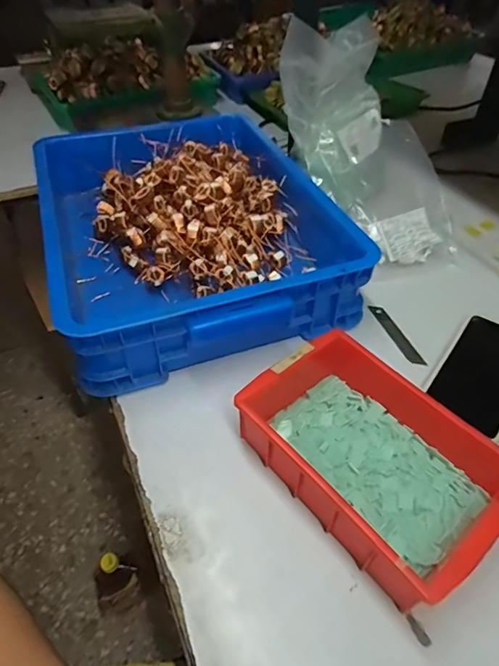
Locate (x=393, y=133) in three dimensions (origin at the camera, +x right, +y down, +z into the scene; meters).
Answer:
(0.207, -0.287, 0.621)

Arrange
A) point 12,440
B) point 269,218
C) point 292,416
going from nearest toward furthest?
point 292,416, point 269,218, point 12,440

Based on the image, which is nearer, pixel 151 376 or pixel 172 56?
pixel 151 376

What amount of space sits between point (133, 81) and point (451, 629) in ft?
3.343

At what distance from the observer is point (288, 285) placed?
16.39 inches

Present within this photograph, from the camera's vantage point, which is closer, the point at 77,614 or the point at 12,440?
the point at 77,614

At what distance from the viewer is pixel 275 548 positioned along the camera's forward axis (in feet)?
1.114

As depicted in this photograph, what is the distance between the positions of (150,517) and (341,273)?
282mm

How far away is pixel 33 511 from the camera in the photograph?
3.482 feet

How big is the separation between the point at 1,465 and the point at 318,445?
106.8cm

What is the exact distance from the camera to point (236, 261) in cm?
52.5

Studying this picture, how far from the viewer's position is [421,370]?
46.5 centimetres

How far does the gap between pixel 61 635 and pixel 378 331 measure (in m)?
0.916

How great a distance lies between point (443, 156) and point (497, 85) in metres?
0.168

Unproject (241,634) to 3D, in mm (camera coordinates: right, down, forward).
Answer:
(-6, 209, 300)

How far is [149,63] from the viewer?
0.920 metres

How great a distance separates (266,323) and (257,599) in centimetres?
24.1

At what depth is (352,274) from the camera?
1.460ft

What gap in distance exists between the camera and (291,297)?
1.416 feet

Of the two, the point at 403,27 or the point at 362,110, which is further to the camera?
the point at 403,27

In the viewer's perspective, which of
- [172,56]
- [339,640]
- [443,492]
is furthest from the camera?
[172,56]

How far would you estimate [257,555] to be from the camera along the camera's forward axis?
336 mm

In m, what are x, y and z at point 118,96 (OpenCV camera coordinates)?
(-0.270, -0.488, 0.892)
